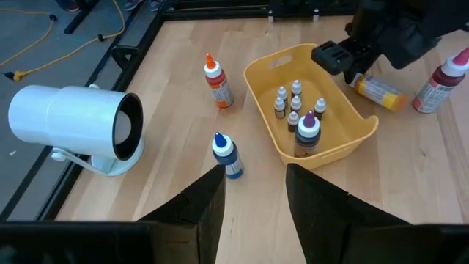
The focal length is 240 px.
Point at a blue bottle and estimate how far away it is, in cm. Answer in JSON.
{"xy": [223, 147], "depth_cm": 31.8}
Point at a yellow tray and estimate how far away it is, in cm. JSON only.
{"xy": [286, 66], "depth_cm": 42.8}
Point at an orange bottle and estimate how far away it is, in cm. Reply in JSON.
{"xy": [215, 77], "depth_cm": 40.7}
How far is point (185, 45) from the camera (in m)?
0.604
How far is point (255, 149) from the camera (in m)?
0.416
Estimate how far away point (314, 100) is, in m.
0.440
